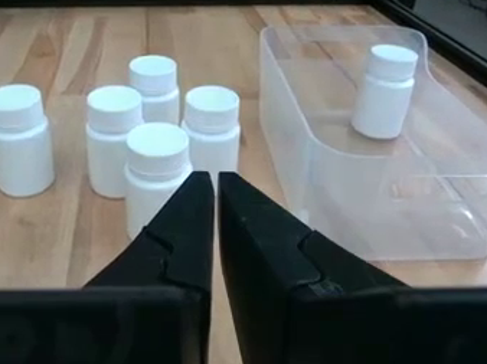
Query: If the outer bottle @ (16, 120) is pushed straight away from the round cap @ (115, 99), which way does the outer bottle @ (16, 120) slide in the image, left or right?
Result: Left.
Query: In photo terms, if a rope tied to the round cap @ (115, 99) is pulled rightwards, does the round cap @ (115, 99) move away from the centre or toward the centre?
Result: Toward the centre.
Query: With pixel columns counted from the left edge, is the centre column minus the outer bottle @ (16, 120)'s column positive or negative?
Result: Positive.
